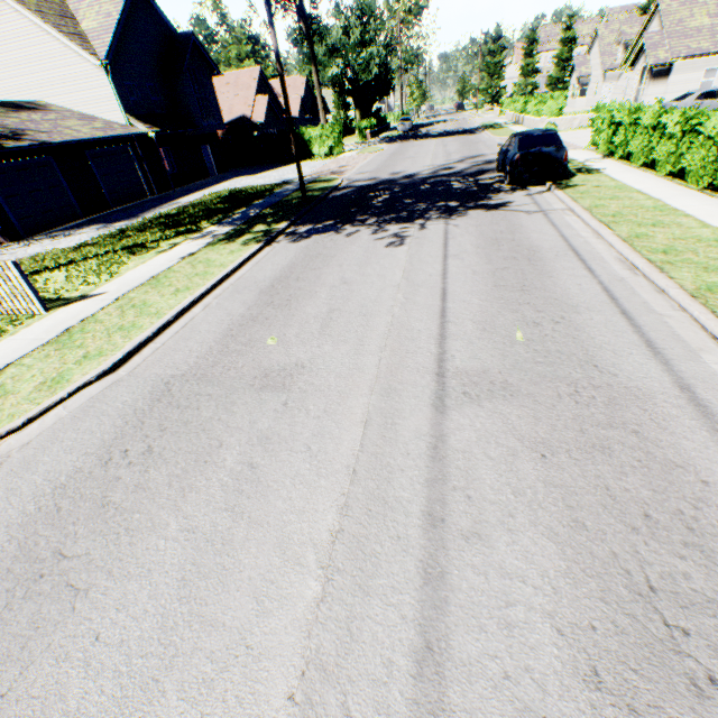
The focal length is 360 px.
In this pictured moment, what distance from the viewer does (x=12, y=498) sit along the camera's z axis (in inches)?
153

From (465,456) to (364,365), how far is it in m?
2.03

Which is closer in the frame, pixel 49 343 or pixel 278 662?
pixel 278 662

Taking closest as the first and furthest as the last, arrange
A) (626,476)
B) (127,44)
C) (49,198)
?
(626,476)
(49,198)
(127,44)

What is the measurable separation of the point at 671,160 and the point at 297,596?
1573 cm

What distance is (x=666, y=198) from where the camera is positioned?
31.9ft

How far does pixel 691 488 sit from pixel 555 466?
1040 mm

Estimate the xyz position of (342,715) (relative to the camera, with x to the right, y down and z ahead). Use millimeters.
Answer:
(-99, 2167, 2184)

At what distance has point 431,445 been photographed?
12.5 feet

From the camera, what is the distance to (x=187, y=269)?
9523mm

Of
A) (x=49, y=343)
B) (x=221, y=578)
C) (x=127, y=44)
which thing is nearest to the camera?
(x=221, y=578)

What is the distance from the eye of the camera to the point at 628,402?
4.01m

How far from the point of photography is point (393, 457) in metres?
3.75

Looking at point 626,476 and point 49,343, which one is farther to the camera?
point 49,343

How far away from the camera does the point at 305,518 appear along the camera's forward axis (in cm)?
329

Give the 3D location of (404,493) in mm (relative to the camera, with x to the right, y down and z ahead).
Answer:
(428, 1263, 3381)

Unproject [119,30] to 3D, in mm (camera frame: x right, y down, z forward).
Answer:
(-13782, -18881, 20656)

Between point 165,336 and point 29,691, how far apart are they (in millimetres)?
5257

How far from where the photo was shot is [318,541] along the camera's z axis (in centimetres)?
310

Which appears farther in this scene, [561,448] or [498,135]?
[498,135]

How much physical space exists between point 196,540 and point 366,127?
48.2 m

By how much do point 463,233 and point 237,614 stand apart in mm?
9402

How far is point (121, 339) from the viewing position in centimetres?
658
